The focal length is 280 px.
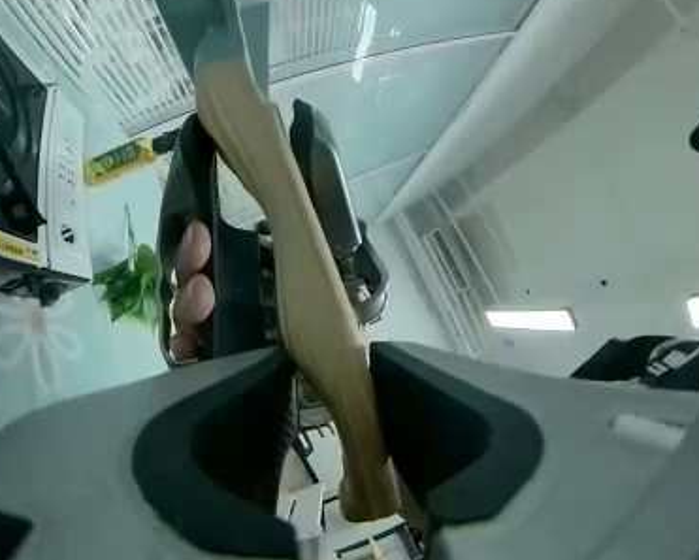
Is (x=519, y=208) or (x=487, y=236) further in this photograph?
(x=487, y=236)

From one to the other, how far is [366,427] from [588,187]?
246.4 centimetres

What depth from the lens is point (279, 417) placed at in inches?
4.12

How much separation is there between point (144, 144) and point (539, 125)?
247.1 cm

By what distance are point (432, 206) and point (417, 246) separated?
512 millimetres

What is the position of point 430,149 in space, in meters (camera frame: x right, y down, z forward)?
(0.566, -0.864, 1.763)

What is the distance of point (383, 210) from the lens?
119.28 inches

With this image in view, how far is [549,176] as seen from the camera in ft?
6.348

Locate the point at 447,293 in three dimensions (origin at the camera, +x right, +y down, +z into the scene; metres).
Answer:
(1.182, 0.185, 3.439)

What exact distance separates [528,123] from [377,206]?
155.3 cm

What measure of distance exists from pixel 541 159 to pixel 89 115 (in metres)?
2.673

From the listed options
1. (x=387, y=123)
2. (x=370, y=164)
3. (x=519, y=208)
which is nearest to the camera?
(x=387, y=123)

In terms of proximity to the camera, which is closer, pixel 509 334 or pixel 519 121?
pixel 519 121

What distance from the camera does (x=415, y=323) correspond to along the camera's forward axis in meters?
3.743

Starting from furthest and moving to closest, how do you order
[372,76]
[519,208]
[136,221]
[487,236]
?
[487,236] → [519,208] → [372,76] → [136,221]

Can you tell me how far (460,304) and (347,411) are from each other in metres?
3.644

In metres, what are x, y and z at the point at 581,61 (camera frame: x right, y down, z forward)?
(1.562, -1.303, 1.205)

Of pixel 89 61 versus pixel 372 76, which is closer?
pixel 89 61

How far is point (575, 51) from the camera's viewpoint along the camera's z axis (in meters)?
1.067

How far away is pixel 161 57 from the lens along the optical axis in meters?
0.455

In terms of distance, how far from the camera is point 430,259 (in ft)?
11.076

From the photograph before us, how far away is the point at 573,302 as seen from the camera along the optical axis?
235.2 cm

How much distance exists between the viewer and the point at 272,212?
0.329 feet
